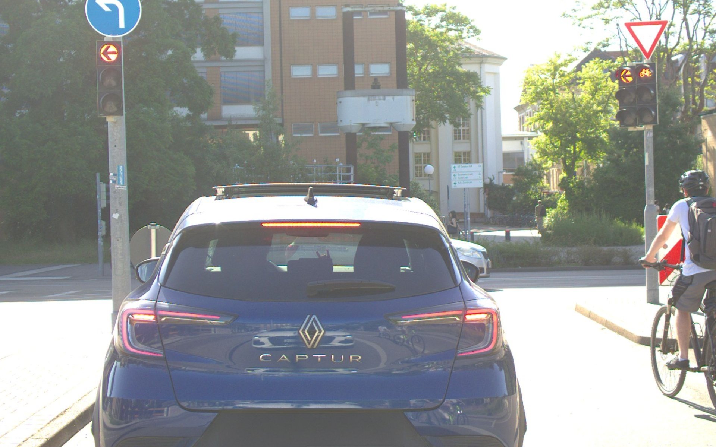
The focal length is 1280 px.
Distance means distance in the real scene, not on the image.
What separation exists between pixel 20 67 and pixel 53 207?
5.71 meters

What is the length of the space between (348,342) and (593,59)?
6776 centimetres

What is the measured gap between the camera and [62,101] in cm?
5281

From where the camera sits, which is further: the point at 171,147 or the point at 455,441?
the point at 171,147

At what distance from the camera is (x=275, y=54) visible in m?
79.6

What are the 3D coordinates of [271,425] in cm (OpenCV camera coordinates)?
(-32, 78, 483)

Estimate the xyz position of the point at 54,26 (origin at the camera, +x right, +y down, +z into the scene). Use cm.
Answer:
(-1171, -744, 4975)

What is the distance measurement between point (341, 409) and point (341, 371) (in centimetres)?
14

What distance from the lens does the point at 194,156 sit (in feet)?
180

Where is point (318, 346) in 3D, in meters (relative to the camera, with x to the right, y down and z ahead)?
(-0.14, 0.47, 4.77)

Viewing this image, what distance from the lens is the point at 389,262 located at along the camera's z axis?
16.2 ft

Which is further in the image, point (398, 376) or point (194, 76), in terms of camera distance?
point (194, 76)

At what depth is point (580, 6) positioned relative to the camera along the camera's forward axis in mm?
68567

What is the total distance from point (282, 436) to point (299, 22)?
249 feet

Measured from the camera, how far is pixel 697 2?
6567cm

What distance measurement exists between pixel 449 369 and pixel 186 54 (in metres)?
50.4

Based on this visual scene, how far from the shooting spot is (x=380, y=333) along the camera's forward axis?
16.0 ft

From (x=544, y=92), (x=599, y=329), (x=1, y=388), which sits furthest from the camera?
(x=544, y=92)

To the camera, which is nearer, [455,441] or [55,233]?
[455,441]

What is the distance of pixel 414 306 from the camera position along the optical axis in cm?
496

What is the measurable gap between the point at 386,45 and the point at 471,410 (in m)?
75.6

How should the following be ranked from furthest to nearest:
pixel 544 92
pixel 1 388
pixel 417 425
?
pixel 544 92 > pixel 1 388 > pixel 417 425

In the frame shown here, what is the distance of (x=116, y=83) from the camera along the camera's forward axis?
64.5 m
